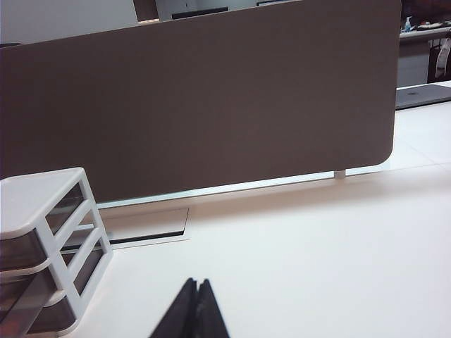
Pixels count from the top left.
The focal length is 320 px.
To center the gripper on the drawer at (49, 246), go left or right?
Answer: left
Would moving the gripper 150 millimeters in its pointing direction leave it still before the drawer at (49, 246)? (Y/N)
Answer: Y
